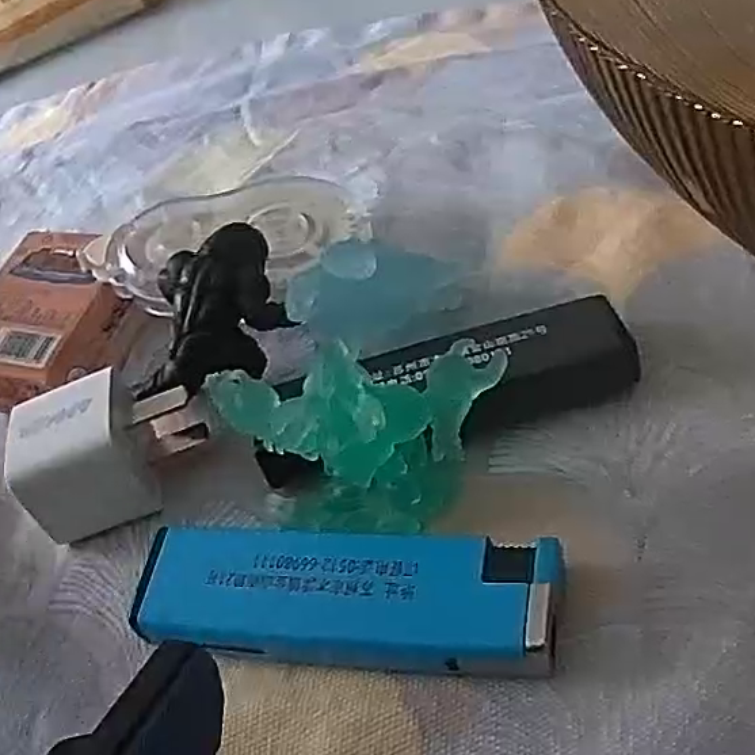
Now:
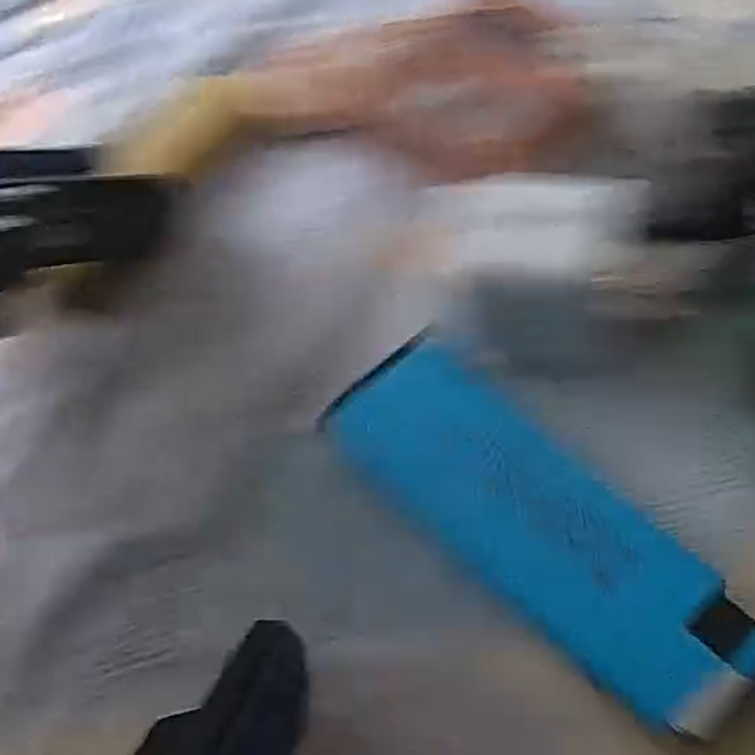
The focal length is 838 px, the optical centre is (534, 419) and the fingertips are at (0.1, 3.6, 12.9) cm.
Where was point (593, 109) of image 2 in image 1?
[122, 304]
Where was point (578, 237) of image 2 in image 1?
[89, 420]
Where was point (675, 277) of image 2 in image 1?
[173, 420]
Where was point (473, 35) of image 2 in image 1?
[22, 281]
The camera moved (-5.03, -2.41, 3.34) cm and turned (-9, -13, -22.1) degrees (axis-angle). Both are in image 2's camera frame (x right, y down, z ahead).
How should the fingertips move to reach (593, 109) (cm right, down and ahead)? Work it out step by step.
Same point in image 1: (122, 304)
Lens distortion: too large to triangulate
Depth: about 17.9 cm
Right of the camera: about 1.3 cm
Down from the camera: about -7.0 cm
From the fingertips = (right, down, depth) - fingertips = (1.3, -7.0, 17.9) - (0.1, 3.6, 12.9) = (1.2, -10.6, 5.0) cm
Would the fingertips close on that exact spot? no
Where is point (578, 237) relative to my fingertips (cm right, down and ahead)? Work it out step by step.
Same point in image 1: (89, 420)
Lens distortion: too large to triangulate
Depth: about 13.5 cm
Right of the camera = (x - centre x) * depth / focal length = (578 - 534) * 13.5 / 838 = 0.7 cm
Down from the camera = (y - centre y) * depth / focal length = (237 - 419) * 13.5 / 838 = -2.9 cm
From the fingertips = (right, down, depth) - fingertips = (0.7, -2.9, 13.5) - (0.1, 3.6, 12.9) = (0.6, -6.5, 0.6) cm
Would the fingertips close on that exact spot? no
